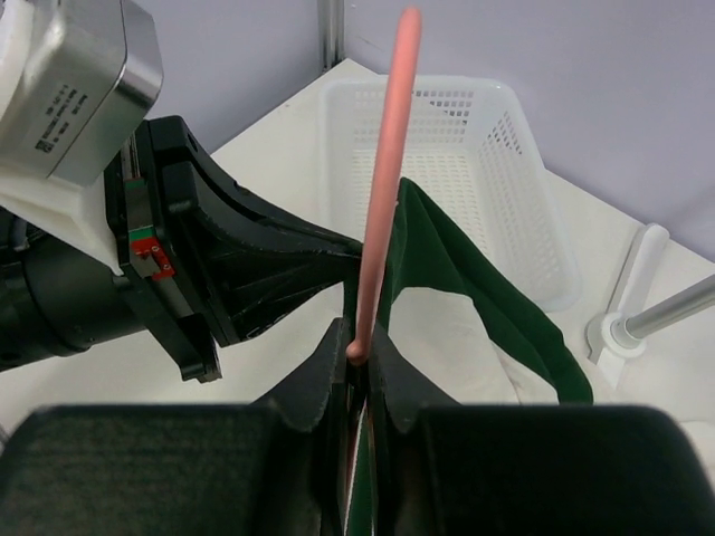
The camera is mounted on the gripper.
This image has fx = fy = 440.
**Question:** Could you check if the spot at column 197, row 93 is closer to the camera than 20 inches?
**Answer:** No.

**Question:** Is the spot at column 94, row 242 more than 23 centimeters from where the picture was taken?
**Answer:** No.

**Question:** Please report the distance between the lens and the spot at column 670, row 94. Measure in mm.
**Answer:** Roughly 489 millimeters.

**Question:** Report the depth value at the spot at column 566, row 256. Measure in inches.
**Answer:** The depth is 17.9 inches.

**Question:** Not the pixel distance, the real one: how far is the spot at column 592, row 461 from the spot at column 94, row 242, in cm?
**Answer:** My estimate is 13.4 centimeters.

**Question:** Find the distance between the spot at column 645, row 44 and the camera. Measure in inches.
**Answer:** It's 18.6 inches away.

